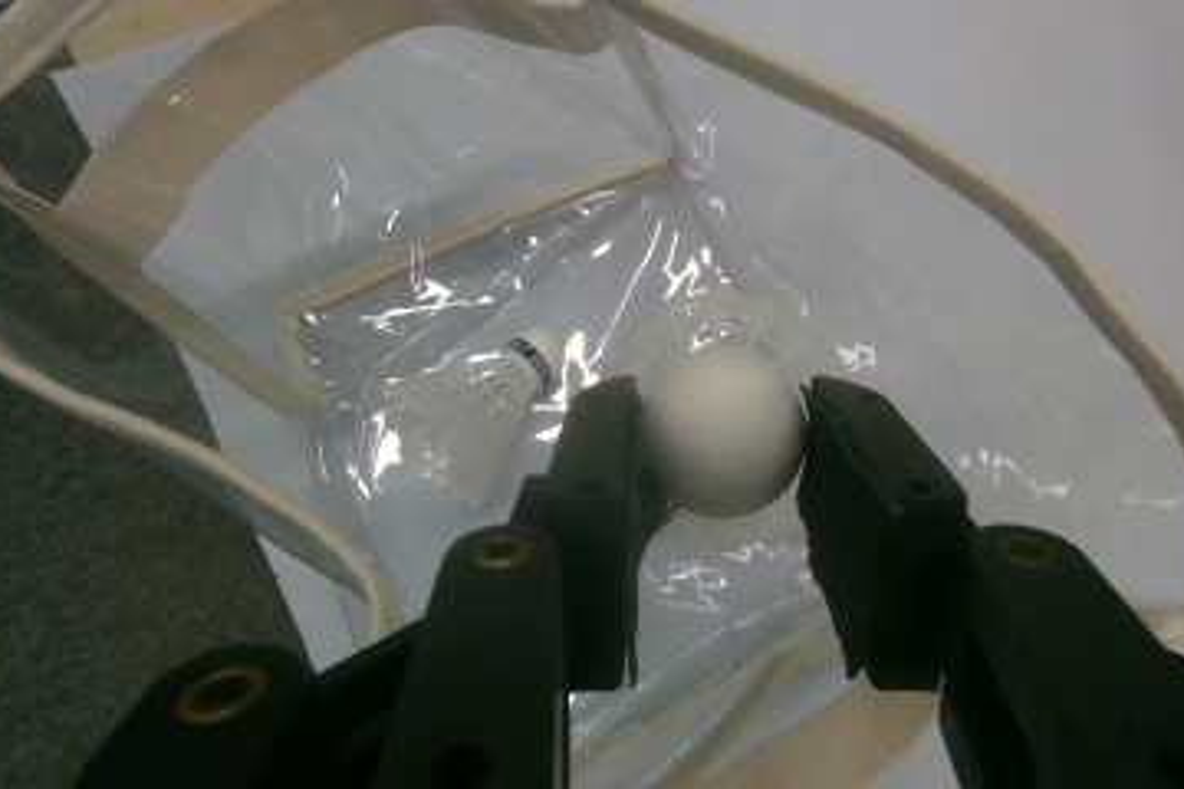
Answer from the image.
If I crop a thin strip at a time from the left side, which of the white ball or the feathered shuttlecock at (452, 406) stays in the picture longer? the white ball
Which direction, left or right, should a viewer glance to move from the feathered shuttlecock over to the white ball in this picture? right
If a fog effect that thickens with distance were added to this image, which of the feathered shuttlecock or the white ball would look more washed out? the feathered shuttlecock
